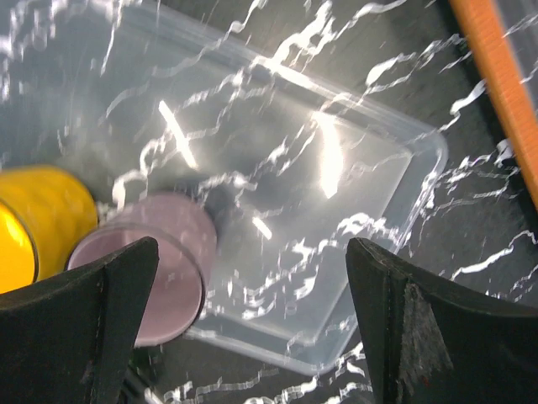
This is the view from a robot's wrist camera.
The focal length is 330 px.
Q: In a mirror-image copy of the picture, is the mauve cup at (166,216) farther right than the yellow cup at (47,209)?
A: no
Q: Taking x as the pixel column, increasing rightward, which object would argmax over x return: the mauve cup at (166,216) or the yellow cup at (47,209)?
A: the mauve cup
